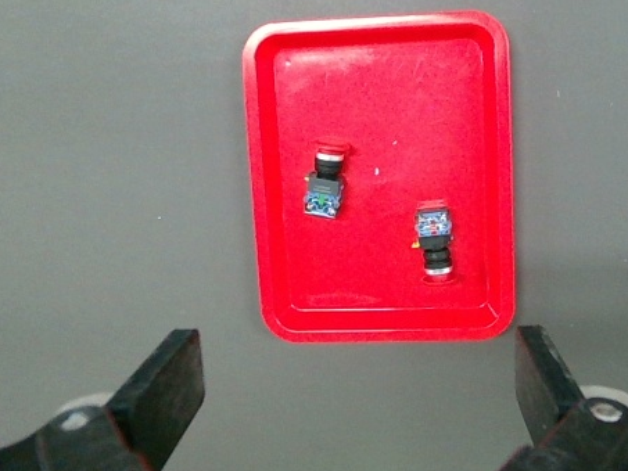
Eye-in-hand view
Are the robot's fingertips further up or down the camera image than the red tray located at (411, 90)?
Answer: down
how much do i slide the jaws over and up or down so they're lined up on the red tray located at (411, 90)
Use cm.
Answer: 2.6 right / 9.9 up
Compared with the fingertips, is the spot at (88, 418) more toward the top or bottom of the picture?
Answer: bottom
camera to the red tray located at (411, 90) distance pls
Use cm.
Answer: 55.7
